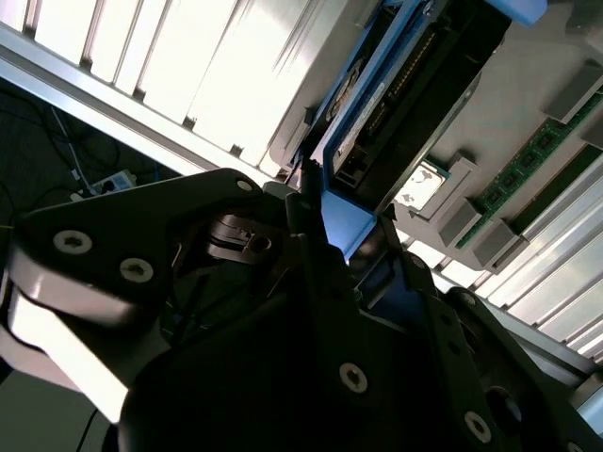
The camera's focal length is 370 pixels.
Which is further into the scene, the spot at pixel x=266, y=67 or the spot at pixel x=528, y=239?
The spot at pixel x=528, y=239.
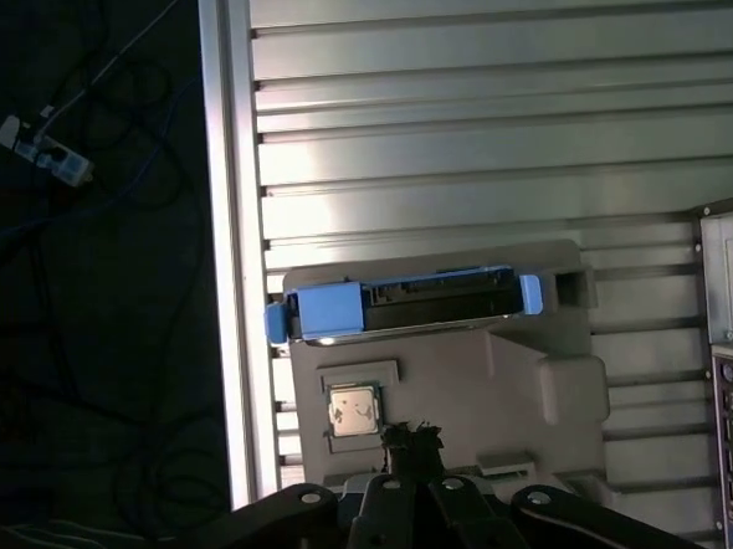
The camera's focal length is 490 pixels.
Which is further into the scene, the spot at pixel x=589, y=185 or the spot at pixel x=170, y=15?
The spot at pixel x=170, y=15.
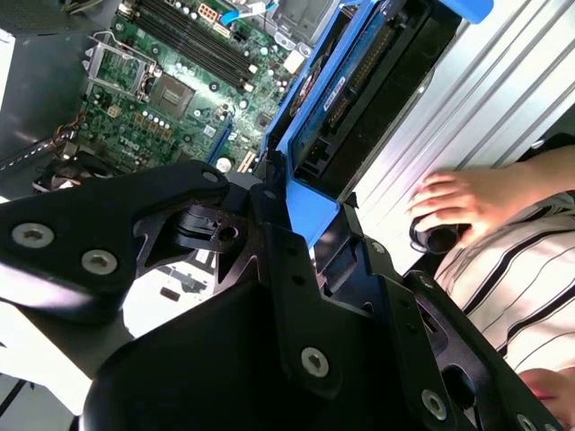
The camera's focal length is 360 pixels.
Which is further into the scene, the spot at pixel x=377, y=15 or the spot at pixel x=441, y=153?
The spot at pixel x=441, y=153.
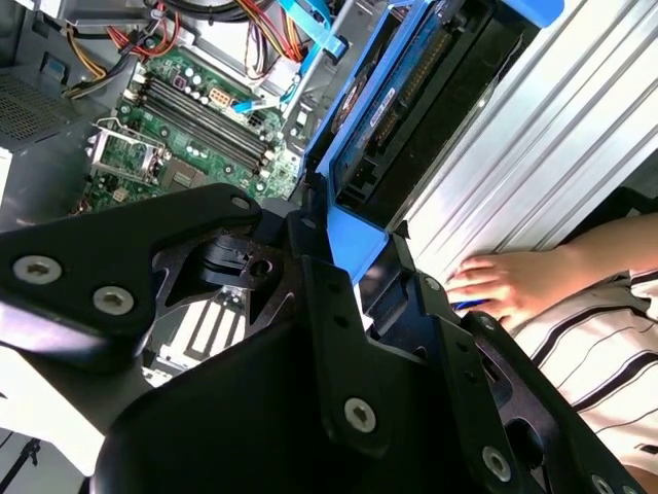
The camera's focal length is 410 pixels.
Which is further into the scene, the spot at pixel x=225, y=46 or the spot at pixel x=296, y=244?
The spot at pixel x=225, y=46.
